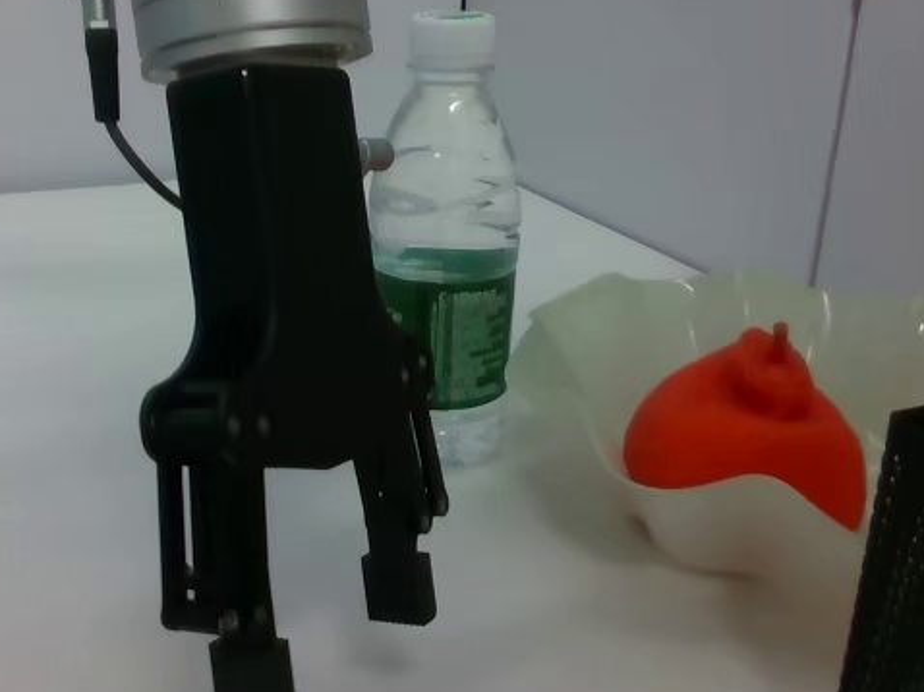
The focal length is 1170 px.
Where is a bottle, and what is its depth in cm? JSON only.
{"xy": [445, 205], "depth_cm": 43.6}
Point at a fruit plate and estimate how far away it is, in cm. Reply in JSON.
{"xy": [600, 346], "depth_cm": 49.7}
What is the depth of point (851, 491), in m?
0.407
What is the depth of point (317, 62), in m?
0.274
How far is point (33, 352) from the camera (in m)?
0.577
